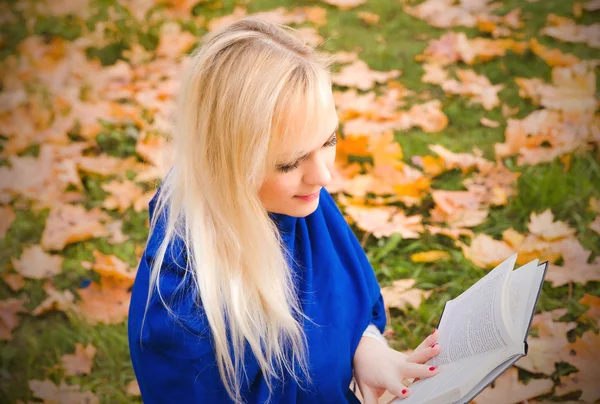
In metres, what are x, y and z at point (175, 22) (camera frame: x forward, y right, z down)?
(3.98, -0.88, -1.26)

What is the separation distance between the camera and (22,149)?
3.06 m

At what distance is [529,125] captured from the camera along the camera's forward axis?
265 cm

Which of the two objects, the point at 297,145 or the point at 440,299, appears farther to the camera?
the point at 440,299

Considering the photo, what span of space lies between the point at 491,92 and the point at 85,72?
249 cm

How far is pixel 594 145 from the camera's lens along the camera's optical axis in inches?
98.3

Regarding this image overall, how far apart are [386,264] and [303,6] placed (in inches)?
93.9

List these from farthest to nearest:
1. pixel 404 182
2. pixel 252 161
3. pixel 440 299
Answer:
pixel 404 182, pixel 440 299, pixel 252 161

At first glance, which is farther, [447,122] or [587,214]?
[447,122]

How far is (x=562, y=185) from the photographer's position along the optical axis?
2.32 m

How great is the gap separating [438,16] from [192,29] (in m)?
1.65

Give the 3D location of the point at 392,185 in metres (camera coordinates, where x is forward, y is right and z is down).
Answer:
(2.51, 0.41, -0.07)

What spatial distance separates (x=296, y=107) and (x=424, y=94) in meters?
2.11

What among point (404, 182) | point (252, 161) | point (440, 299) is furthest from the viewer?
point (404, 182)

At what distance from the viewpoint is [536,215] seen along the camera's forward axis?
2234 millimetres

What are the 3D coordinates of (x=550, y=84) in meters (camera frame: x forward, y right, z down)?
(2.88, 1.28, -0.60)

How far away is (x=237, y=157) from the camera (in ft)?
3.59

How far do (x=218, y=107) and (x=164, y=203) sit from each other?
340mm

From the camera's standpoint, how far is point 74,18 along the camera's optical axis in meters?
4.20

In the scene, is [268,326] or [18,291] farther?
[18,291]

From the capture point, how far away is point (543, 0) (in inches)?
139

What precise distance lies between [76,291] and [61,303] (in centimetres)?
7

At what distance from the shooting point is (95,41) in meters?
3.93
